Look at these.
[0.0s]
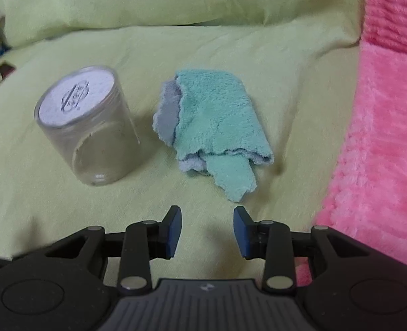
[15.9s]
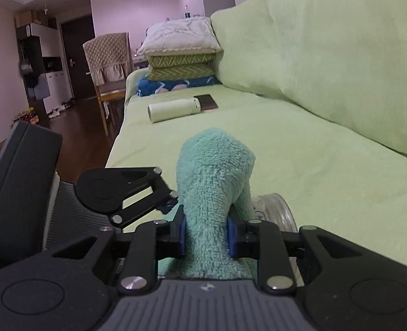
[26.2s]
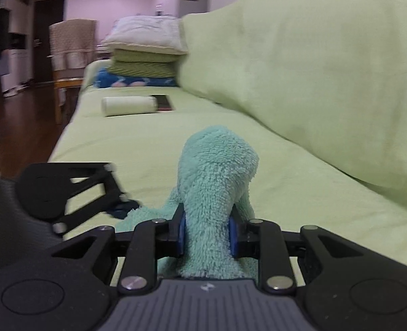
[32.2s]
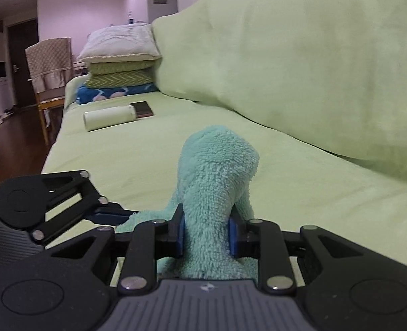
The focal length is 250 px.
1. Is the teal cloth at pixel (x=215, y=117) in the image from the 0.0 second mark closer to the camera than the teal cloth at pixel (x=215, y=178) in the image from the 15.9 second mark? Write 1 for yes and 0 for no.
0
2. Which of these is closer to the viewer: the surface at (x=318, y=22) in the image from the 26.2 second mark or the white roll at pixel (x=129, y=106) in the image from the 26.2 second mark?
The surface at (x=318, y=22) in the image from the 26.2 second mark.
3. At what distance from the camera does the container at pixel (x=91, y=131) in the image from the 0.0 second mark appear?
~18.6 cm.
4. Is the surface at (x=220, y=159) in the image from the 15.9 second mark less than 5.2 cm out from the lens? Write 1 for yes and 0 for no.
0
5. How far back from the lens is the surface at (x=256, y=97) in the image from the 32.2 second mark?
~62.0 cm.
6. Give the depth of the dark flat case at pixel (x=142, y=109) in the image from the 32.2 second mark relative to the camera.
~94.8 cm.
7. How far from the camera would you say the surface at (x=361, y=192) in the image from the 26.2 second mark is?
~37.8 cm.
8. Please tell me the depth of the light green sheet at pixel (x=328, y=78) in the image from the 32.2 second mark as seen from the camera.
~39.8 cm.
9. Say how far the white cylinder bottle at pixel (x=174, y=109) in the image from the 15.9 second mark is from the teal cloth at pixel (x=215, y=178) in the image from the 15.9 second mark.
~75.2 cm.
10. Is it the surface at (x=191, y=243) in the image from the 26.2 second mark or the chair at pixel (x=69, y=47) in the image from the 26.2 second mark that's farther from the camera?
The chair at pixel (x=69, y=47) in the image from the 26.2 second mark.
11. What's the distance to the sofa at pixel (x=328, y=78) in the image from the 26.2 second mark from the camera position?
~45.3 cm.
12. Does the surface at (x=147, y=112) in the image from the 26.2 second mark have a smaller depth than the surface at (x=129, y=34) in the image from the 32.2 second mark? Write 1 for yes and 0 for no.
1
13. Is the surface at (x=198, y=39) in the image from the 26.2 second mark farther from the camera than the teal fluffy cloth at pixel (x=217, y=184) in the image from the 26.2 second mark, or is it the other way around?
The surface at (x=198, y=39) in the image from the 26.2 second mark.
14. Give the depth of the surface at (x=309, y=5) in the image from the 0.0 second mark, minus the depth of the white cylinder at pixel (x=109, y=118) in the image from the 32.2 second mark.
-42.9 cm.
